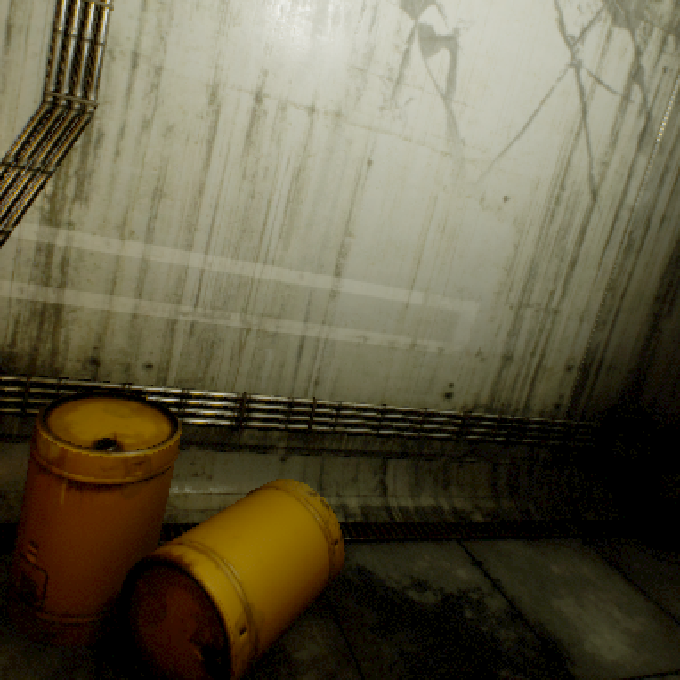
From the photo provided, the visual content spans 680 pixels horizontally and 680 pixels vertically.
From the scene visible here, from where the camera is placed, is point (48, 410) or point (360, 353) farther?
point (360, 353)

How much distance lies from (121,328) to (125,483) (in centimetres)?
155

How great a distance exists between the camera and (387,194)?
15.3 ft

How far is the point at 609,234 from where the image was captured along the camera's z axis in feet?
18.6

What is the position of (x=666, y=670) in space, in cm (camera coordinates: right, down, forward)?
(236, 236, 444)

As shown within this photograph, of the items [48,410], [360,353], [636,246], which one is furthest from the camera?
[636,246]

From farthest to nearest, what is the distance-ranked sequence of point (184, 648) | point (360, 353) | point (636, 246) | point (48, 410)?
1. point (636, 246)
2. point (360, 353)
3. point (48, 410)
4. point (184, 648)

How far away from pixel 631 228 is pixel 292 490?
4.32 meters

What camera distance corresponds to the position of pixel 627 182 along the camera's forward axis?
18.2ft

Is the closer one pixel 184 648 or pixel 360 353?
pixel 184 648

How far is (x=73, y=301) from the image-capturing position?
409cm

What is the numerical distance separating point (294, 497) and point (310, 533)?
26 centimetres

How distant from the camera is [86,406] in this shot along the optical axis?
11.3 ft

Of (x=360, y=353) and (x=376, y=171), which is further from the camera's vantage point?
(x=360, y=353)

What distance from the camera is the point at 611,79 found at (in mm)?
5078

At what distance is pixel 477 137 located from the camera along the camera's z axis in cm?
480

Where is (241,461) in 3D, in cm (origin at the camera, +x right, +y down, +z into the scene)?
(-86, 102, 502)

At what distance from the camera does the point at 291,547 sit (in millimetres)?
3476

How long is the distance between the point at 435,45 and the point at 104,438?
3762 mm

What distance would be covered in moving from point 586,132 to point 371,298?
8.42ft

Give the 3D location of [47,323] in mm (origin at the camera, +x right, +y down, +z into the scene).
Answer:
(-2117, -140, 4077)

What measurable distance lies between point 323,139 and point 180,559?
306 cm

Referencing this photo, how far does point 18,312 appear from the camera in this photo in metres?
3.98
